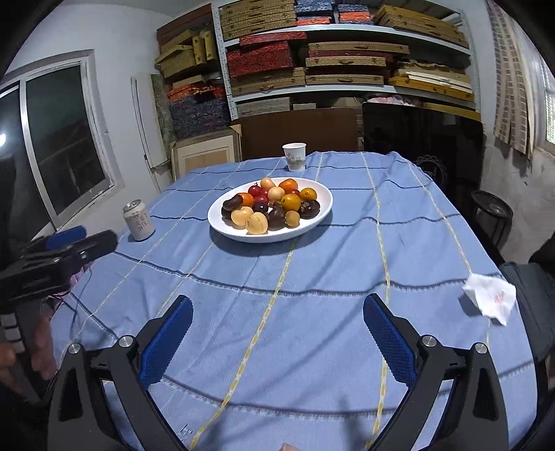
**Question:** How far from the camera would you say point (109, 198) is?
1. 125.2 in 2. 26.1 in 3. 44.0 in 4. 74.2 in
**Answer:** 3

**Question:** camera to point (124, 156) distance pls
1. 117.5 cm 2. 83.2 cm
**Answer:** 1

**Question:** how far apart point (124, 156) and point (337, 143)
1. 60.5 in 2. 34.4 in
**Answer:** 1

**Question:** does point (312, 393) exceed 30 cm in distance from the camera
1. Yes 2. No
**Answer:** 2

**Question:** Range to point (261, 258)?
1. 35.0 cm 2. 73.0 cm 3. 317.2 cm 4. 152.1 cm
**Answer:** 1

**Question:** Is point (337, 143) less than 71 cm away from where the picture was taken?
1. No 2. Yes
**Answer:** 1

